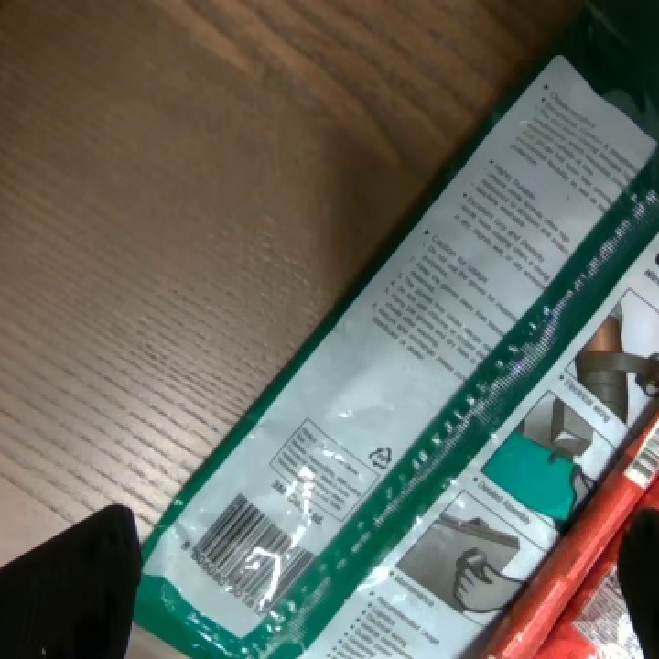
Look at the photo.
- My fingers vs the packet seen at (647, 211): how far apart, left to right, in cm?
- right by 9.9 cm
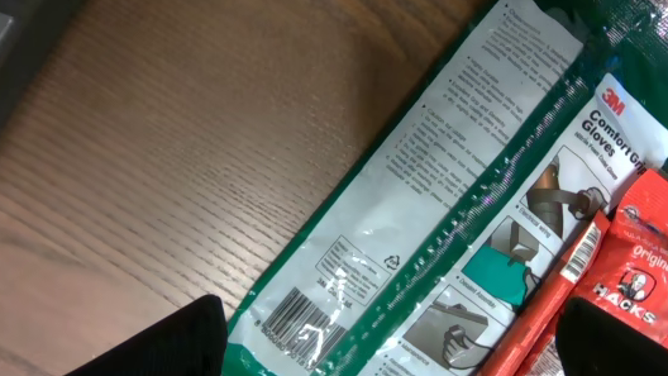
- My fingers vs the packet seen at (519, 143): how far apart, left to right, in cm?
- right by 6.8 cm
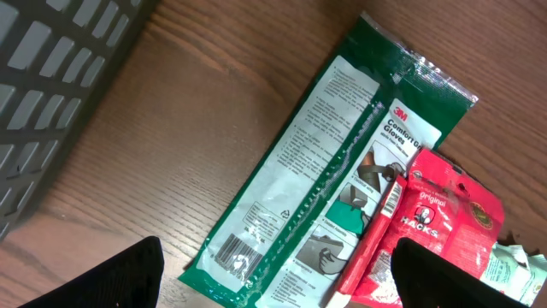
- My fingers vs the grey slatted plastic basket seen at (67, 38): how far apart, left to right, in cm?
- left by 12.1 cm
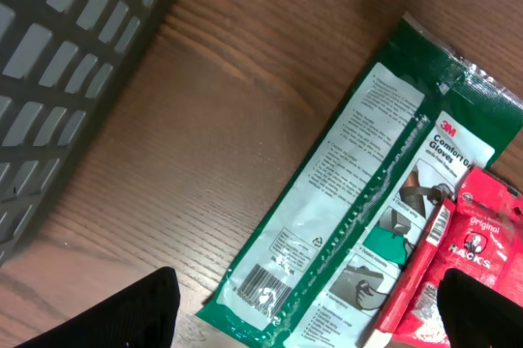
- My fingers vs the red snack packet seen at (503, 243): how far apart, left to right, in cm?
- right by 15.7 cm
